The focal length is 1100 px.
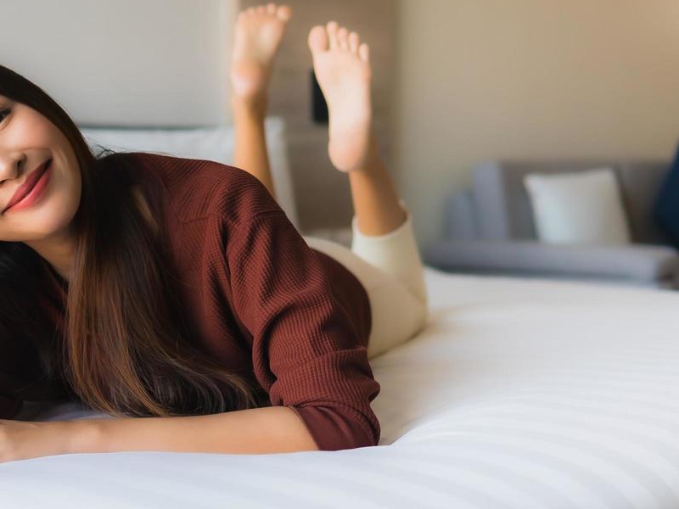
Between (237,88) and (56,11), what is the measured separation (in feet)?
2.53

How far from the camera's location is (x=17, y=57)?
110 inches

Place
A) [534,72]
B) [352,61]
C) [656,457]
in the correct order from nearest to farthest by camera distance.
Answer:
[656,457] < [352,61] < [534,72]

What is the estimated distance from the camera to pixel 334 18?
341cm

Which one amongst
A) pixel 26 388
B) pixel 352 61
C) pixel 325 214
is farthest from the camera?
pixel 325 214

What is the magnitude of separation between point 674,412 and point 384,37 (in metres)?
2.48

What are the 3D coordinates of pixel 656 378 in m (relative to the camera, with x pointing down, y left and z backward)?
(0.16, -0.41, -1.45)

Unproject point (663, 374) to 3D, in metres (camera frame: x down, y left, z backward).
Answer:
(0.16, -0.43, -1.48)

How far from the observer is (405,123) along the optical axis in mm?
3755

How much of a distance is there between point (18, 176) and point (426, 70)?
2.69 m

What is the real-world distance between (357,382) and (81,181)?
427mm

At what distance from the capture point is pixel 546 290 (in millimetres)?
2605

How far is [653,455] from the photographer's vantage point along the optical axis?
1.11 metres

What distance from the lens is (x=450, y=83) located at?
3874 mm

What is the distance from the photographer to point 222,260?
4.36ft

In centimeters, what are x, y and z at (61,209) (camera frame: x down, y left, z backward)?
(-5, 32, -126)

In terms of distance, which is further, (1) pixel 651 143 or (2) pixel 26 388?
(1) pixel 651 143

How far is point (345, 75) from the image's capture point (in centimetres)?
208

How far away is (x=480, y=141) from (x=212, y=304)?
2.76 meters

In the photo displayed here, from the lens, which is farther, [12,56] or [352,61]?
[12,56]

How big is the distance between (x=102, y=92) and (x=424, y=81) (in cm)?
127

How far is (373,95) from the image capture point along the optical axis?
3.52m
